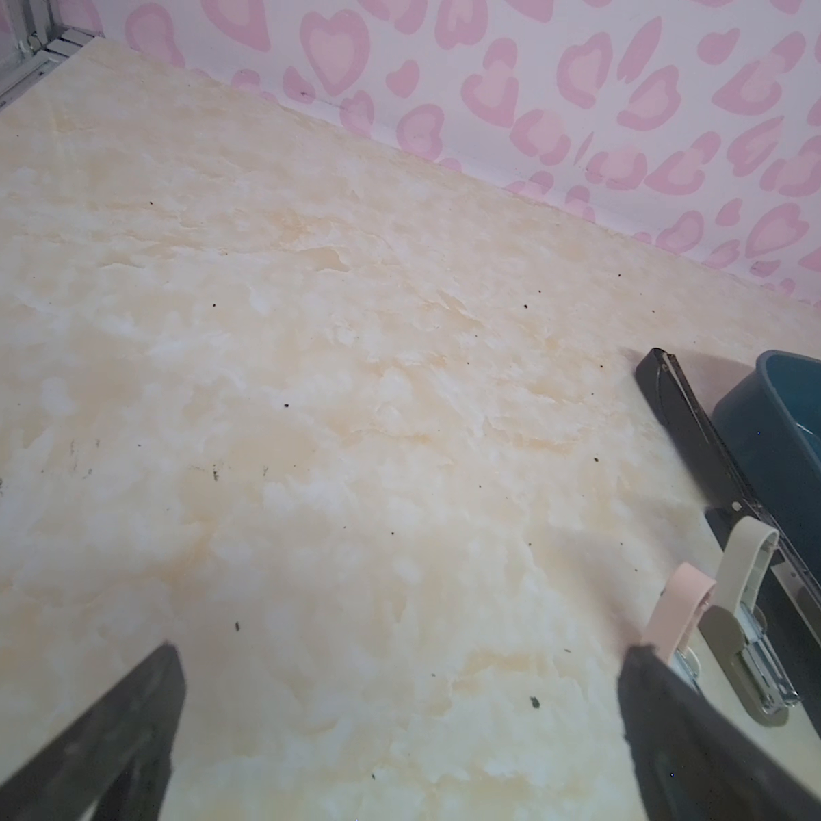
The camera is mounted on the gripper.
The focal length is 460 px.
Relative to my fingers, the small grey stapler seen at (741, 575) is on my right.
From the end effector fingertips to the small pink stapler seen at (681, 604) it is 20 cm.
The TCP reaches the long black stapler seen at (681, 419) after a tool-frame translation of 24 cm right, 9 cm down and 27 cm forward.
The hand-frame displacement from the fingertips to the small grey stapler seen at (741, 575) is 21 cm right, 12 cm down and 14 cm forward.
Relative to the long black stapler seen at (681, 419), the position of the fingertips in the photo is lower.
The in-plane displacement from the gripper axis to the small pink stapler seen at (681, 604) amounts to 15 cm right and 10 cm down.
